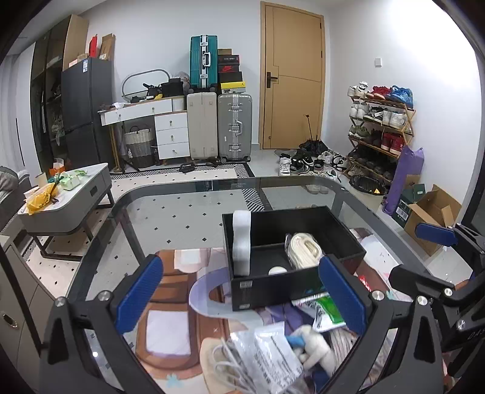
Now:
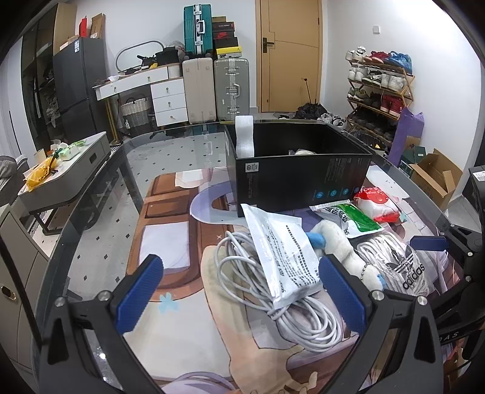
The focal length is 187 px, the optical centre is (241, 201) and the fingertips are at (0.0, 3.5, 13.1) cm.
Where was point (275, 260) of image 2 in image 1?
[262, 374]
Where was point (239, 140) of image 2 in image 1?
[235, 237]
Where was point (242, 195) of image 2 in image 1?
[236, 298]
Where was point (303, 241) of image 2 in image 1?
[286, 350]
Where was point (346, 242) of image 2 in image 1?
[323, 345]
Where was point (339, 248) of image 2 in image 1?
[317, 351]
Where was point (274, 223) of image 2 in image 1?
[261, 337]
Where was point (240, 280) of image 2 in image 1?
[233, 372]
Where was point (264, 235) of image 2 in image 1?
[252, 354]
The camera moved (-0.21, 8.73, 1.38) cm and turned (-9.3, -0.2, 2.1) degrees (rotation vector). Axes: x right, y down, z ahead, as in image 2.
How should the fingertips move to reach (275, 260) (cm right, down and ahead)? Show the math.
In image 1: (262, 374)
Lens distortion: too large to triangulate
Depth ≈ 12.4 cm
Right of the camera ≈ 2.3 cm
Down from the camera ≈ 4.1 cm
From the fingertips = (right, down, depth) − fingertips = (2.3, 4.1, 12.4) − (0.0, 3.5, 13.1) = (2.3, 0.6, -0.7) cm
Between the fingers? maybe
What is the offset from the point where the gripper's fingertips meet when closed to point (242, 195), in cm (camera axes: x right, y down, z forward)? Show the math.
In image 1: (236, 298)
Lens distortion: too large to triangulate
Depth ≈ 19.4 cm
Right of the camera = (x − centre x) × depth ÷ focal length = (242 − 241) × 19.4 ÷ 187 = 0.1 cm
Down from the camera = (y − centre y) × depth ÷ focal length = (195 − 201) × 19.4 ÷ 187 = -0.6 cm
From the fingertips = (right, down, depth) − fingertips = (0.1, -0.6, 19.4) − (0.0, 3.5, 13.1) = (0.1, -4.1, 6.3) cm
Between the fingers? no
